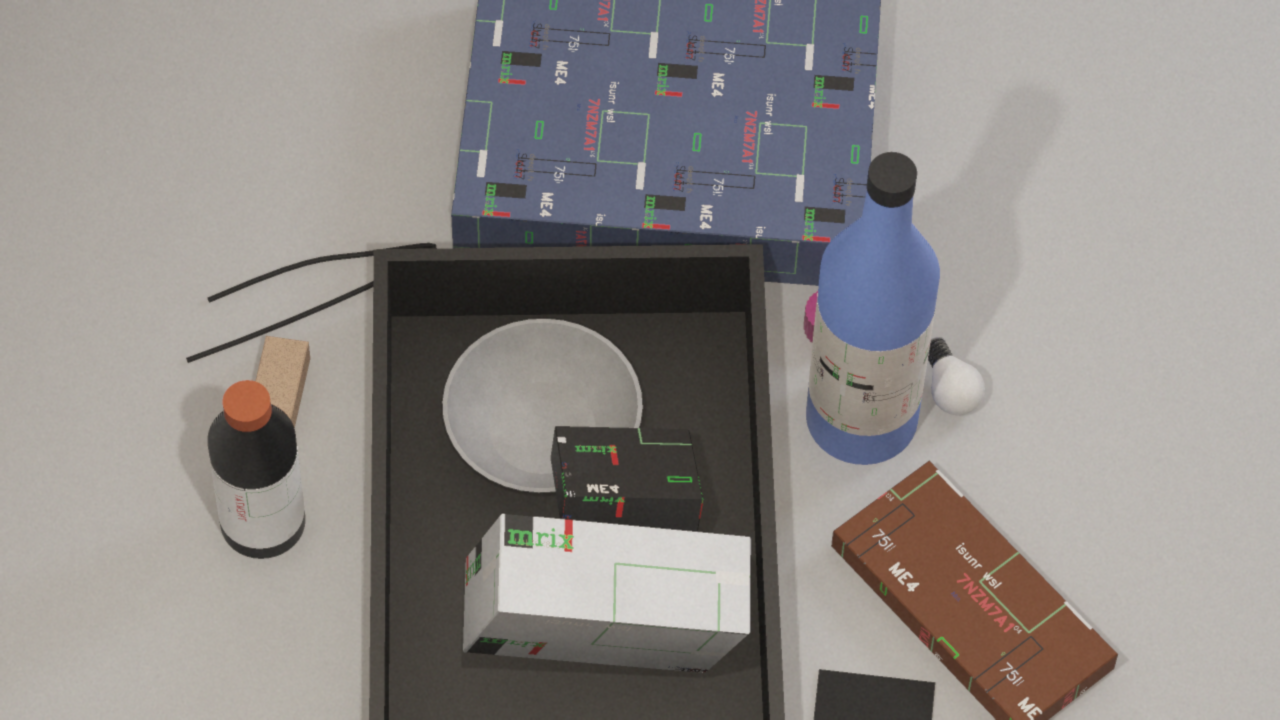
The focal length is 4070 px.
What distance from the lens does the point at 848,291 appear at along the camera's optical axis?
2559mm

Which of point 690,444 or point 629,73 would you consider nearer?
point 690,444

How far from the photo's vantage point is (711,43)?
2.83 m

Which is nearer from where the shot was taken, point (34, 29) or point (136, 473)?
point (136, 473)

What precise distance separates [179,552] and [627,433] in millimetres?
308

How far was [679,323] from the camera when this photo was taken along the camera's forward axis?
9.102 feet

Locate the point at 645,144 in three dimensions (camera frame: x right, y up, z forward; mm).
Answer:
(4, 147, 2783)

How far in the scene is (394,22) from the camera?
290.0cm

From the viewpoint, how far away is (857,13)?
9.321ft

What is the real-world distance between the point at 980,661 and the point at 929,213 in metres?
0.36

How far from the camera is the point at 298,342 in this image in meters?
2.74

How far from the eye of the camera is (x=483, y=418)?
272.6 cm

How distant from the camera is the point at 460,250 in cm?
271.6

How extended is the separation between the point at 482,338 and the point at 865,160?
11.49 inches

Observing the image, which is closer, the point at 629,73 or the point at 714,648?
the point at 714,648

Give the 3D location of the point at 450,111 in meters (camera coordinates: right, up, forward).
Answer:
(-0.133, 0.175, 2.863)

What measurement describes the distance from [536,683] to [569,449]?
0.15m

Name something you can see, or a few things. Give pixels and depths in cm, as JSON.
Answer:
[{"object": "box", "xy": [973, 599], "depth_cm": 264.8}, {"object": "bottle", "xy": [873, 324], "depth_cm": 256.7}]
